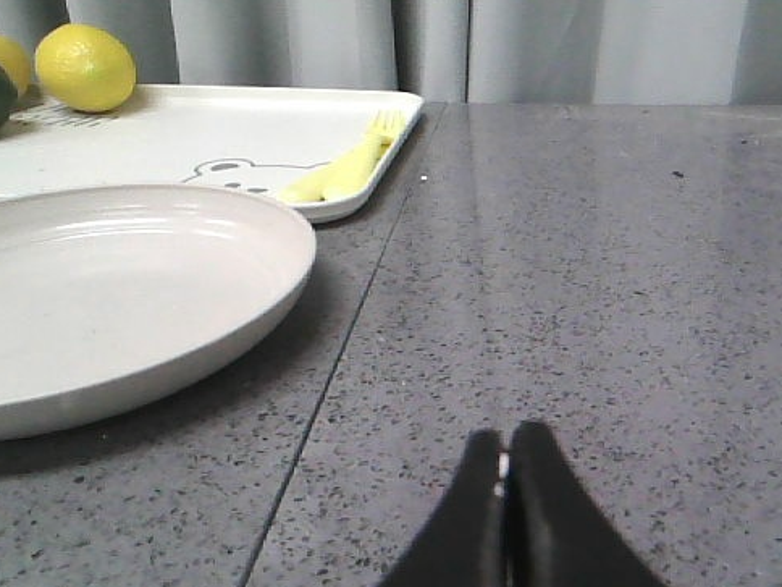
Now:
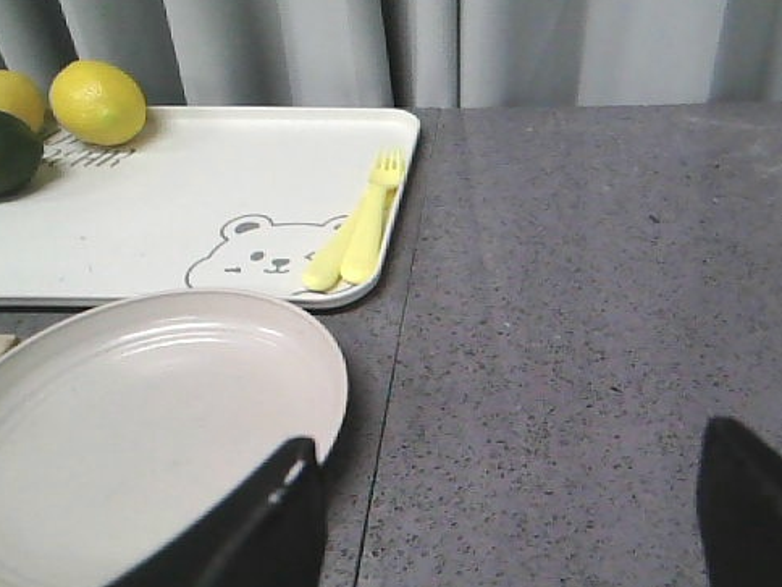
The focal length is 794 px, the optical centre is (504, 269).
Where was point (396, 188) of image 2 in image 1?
[392, 141]
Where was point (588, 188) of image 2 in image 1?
[604, 153]
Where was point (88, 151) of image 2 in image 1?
[68, 116]
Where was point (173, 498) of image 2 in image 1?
[84, 366]
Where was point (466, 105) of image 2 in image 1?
[473, 101]
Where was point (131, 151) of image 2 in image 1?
[114, 117]
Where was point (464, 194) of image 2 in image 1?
[468, 154]
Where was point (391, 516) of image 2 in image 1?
[357, 388]
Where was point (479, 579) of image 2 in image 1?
[464, 446]
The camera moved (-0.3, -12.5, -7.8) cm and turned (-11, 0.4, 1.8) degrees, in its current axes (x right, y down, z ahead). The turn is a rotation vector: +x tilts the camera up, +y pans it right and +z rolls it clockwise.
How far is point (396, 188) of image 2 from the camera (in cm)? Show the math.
Match in image 1: (392, 141)
Lens distortion: small
With the camera's turn undone = (392, 141) rotated by (11, -0.4, -1.8) degrees = (374, -19)
Parallax in y = -19 − 188 = -207 px
Pixels from centre = -19 − 269 = -288 px
Depth = (focal length × move down − pixels from centre × move ahead) / parallax = (794 × (-12.5) − (-288) × (-7.8)) / (-207) = (-9925 − 2246.4) / (-207) = -12171.4 / (-207) = 58.8 cm
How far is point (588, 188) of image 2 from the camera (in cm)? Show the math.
Match in image 1: (604, 153)
Lens distortion: small
With the camera's turn undone = (604, 153) rotated by (11, -0.4, -1.8) degrees = (597, -12)
Parallax in y = -12 − 188 = -200 px
Pixels from centre = -12 − 269 = -281 px
Depth = (focal length × move down − pixels from centre × move ahead) / parallax = (794 × (-12.5) − (-281) × (-7.8)) / (-200) = (-9925 − 2191.8) / (-200) = -12116.8 / (-200) = 60.6 cm
